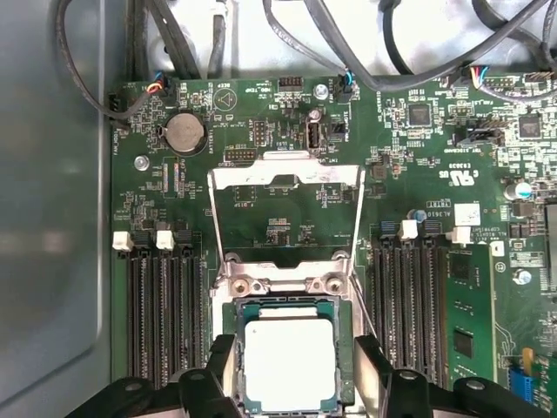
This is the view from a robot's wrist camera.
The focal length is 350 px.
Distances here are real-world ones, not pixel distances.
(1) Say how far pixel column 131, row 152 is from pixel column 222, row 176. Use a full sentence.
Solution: From pixel column 131, row 152 to pixel column 222, row 176 it is 3.1 inches.
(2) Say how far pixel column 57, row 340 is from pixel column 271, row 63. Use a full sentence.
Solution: From pixel column 57, row 340 to pixel column 271, row 63 it is 6.8 inches.
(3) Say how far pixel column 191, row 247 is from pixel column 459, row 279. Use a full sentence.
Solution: From pixel column 191, row 247 to pixel column 459, row 279 it is 5.1 inches.
